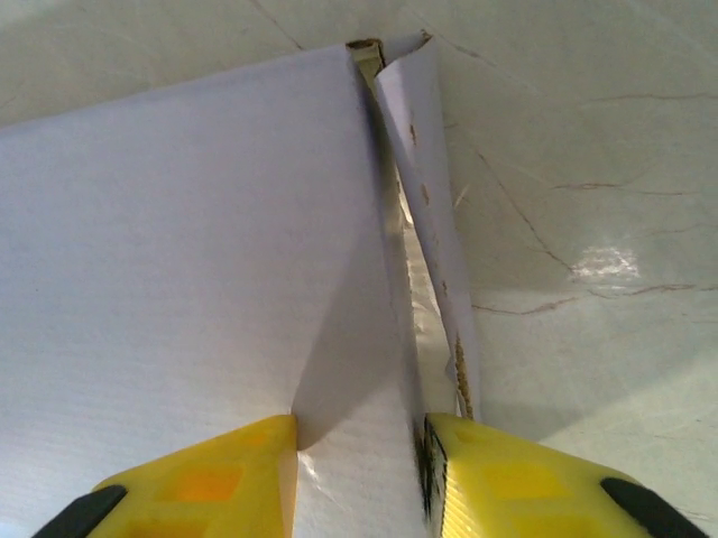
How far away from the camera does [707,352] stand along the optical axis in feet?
0.33

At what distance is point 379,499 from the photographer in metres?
0.11

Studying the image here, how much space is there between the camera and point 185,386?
0.377 ft

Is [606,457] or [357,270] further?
[606,457]

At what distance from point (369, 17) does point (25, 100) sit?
10.5 cm

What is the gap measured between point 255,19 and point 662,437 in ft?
0.47

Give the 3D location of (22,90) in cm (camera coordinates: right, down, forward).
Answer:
(-9.3, -5.1, 12.3)

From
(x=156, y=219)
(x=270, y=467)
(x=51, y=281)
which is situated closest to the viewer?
(x=270, y=467)

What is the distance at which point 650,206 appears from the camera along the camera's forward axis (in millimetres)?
87

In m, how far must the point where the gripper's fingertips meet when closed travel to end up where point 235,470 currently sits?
0.03

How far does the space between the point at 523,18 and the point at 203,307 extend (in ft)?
0.29

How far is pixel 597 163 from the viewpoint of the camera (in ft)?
0.28

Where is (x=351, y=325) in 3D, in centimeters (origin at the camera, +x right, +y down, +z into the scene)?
(0.0, 1.1, 9.0)

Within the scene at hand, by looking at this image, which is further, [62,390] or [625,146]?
[62,390]

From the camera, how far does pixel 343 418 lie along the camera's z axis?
99mm

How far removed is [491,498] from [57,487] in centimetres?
16.3

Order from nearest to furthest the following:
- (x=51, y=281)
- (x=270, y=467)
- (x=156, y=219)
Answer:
(x=270, y=467) → (x=156, y=219) → (x=51, y=281)

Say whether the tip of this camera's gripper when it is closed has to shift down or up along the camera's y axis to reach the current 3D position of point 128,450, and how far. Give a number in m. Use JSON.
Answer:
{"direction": "down", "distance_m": 0.020}

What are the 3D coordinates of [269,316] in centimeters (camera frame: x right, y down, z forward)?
(-1.8, 1.0, 9.7)

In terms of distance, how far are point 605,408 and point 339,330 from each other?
79mm

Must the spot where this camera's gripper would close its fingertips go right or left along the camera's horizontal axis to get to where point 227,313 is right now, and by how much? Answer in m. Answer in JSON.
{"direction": "left", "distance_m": 0.031}

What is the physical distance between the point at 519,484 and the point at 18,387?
153 millimetres

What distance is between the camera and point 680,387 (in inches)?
4.20

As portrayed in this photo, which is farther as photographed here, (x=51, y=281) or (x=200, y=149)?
(x=51, y=281)

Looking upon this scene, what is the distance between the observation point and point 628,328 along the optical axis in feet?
0.34

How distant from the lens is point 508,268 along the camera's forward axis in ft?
0.34

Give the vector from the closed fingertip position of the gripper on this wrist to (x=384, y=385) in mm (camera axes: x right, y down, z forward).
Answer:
(5, -11, -1)
